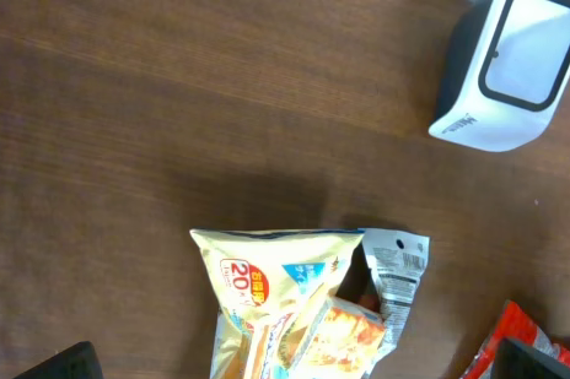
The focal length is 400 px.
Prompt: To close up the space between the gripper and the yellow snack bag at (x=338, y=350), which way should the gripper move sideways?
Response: right

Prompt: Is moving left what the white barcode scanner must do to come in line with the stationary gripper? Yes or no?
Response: yes

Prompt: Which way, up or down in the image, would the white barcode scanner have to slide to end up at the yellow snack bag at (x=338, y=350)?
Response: down

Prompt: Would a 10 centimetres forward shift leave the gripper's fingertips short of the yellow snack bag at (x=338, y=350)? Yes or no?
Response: yes

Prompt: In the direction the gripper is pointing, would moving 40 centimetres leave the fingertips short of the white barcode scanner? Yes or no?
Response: no

